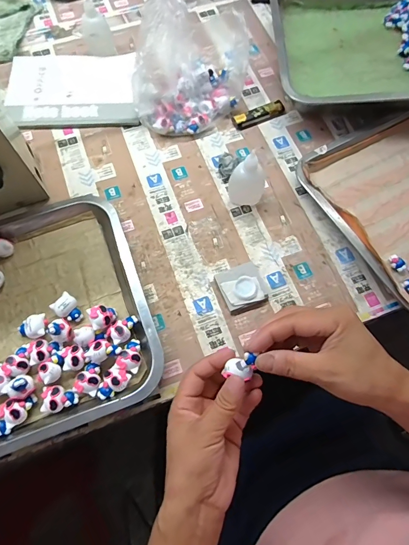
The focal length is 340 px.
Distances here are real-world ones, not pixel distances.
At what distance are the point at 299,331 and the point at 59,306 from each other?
0.257 meters

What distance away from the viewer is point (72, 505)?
816mm

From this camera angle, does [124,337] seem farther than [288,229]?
No

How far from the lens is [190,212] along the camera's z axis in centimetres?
45.5

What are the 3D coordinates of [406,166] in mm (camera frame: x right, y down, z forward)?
(275, -144, 468)

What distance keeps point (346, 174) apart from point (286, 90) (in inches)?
5.60

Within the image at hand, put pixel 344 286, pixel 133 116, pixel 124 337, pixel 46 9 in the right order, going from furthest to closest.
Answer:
pixel 46 9, pixel 133 116, pixel 344 286, pixel 124 337

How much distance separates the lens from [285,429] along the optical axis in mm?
447

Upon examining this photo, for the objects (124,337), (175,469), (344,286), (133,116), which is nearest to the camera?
(175,469)

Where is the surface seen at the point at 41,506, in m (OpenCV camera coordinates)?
(-0.357, 0.514, 0.757)

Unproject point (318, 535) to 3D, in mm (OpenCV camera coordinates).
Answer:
(108, 249, 326)

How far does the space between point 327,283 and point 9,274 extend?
385mm

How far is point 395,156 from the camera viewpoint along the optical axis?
0.475 meters

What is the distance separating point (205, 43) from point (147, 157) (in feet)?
0.804

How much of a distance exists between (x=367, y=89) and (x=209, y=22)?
0.286 meters

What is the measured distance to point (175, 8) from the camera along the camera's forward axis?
0.446 metres

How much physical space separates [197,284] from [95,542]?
0.777m

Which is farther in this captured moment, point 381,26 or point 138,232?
point 381,26

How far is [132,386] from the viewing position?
36.4cm

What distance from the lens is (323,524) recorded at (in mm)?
330

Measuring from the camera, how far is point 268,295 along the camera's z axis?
1.358 feet

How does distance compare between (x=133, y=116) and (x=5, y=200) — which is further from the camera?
(x=133, y=116)

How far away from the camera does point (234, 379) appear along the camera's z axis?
0.301 m
